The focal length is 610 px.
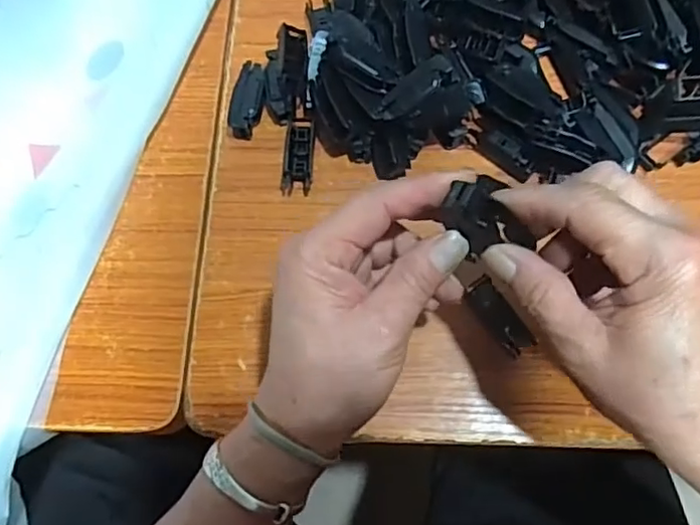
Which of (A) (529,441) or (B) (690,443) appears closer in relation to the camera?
(B) (690,443)

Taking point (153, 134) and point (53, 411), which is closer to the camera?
point (53, 411)

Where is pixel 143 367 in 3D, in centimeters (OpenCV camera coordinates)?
(-11.9, 6.1, 35.8)

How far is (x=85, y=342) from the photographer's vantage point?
0.366 metres

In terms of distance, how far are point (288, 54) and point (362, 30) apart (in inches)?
1.95

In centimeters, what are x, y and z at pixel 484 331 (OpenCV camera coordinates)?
(7.8, 4.0, 34.7)

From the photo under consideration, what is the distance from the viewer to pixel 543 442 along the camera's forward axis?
1.075ft

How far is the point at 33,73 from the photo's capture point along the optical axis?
40.6cm

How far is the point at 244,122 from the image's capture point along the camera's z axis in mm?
388

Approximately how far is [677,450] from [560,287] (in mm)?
77

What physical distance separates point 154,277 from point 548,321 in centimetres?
23.9

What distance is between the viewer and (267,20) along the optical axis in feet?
1.417

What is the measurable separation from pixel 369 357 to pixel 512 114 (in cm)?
18.4

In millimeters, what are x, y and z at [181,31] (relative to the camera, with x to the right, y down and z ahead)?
(-110, -152, 405)

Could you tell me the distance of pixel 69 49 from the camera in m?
0.412

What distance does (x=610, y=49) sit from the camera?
0.380 meters

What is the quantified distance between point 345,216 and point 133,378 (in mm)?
174

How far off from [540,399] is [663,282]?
0.137m

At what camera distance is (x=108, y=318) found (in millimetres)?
370

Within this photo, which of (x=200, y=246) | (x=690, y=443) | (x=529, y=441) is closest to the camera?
(x=690, y=443)

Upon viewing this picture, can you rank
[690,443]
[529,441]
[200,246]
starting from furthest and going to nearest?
1. [200,246]
2. [529,441]
3. [690,443]

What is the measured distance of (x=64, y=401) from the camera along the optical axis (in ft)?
1.173

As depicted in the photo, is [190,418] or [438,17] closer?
[190,418]
